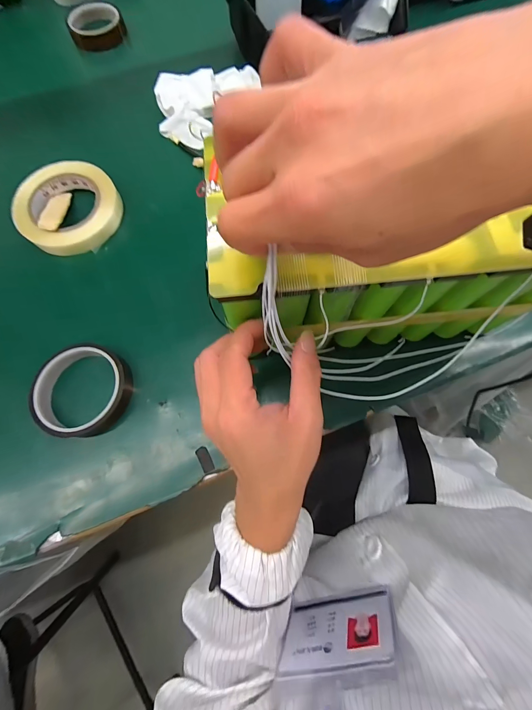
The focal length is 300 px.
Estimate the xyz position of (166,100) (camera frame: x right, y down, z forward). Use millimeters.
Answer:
(-137, -352, 393)

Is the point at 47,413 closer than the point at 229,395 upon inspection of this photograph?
No

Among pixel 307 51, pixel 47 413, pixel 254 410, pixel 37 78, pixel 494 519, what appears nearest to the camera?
pixel 307 51

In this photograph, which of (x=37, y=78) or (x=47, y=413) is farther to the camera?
(x=37, y=78)

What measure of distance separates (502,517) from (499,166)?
0.297m

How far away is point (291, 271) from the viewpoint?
0.604 feet

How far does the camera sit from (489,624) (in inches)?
7.51

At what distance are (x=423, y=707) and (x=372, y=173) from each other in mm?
276

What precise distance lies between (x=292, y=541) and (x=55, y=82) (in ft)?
3.138

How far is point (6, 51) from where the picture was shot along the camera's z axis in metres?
0.560

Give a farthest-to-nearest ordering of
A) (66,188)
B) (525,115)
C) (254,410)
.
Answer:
(66,188), (254,410), (525,115)

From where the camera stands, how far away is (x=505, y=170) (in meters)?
0.087

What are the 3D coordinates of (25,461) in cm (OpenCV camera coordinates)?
(-45.1, 19.8, 55.8)

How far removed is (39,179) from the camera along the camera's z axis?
1.105 ft

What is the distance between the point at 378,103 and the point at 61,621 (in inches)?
42.27

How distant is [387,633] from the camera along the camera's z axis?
233 mm

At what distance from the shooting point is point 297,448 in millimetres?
196

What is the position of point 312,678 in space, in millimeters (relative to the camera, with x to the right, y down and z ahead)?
(34, 237, 228)

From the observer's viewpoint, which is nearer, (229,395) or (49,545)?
(229,395)

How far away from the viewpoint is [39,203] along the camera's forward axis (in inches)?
14.11

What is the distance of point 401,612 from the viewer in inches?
9.45

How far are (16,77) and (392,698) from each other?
3.618ft

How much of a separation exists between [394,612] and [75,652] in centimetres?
109.5
